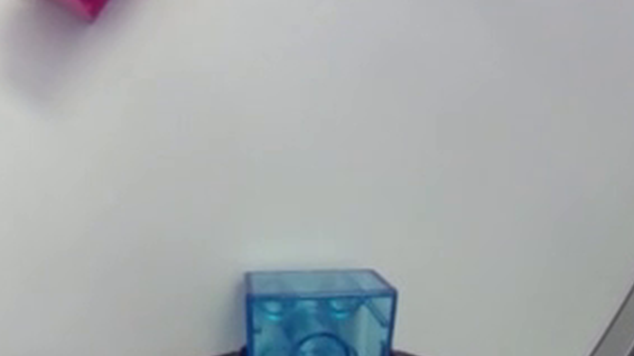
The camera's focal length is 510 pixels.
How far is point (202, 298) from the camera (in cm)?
12.1
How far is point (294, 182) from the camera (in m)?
0.12
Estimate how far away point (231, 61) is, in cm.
11.3
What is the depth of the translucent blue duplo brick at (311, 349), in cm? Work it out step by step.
True size ≈ 3.1 cm
Edge pixels: (245, 349), (390, 349)
Size in the image = 390 − 245 = 145 px
Depth = focal length × true size / size in the image = 510 × 3.1 / 145 = 10.9 cm
